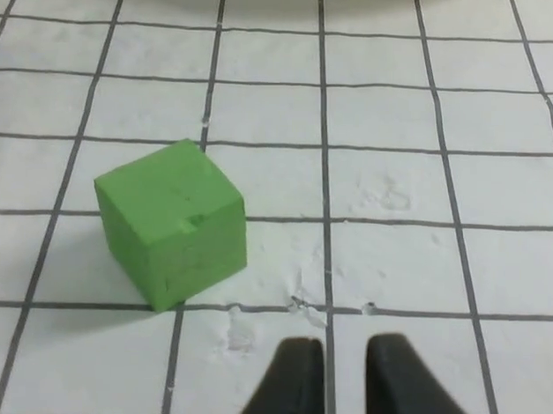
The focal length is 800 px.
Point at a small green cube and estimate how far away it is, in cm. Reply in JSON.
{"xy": [170, 202], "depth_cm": 24.0}
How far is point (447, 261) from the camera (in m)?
0.276
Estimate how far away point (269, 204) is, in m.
0.292
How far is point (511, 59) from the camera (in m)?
0.365
